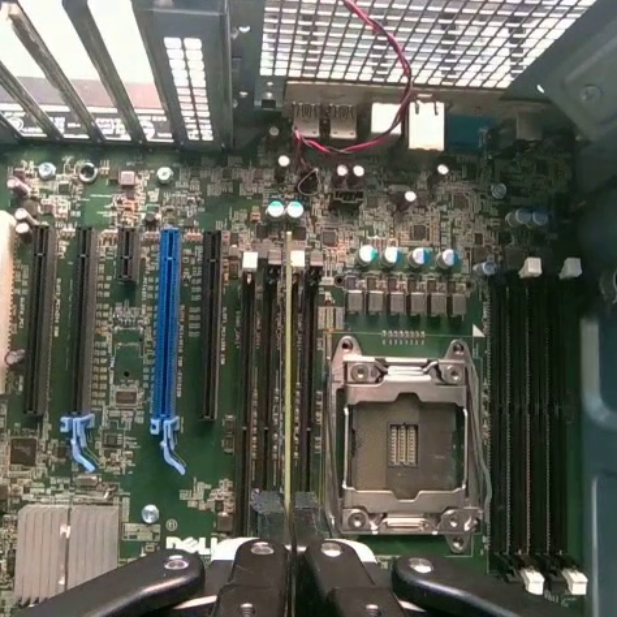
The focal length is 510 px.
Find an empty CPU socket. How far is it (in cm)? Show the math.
Location: (402, 440)
Endpoints: (404, 357), (407, 534)
Size in the image = sqrt((407 - 404)^2 + (534 - 357)^2) = 177 px
Physical size: about 8.5 cm
Depth = focal length * physical size / size in the image = 510 * 8.5 / 177 = 24.5 cm
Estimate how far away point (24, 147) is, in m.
0.256
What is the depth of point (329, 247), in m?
0.259
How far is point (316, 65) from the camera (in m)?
0.216
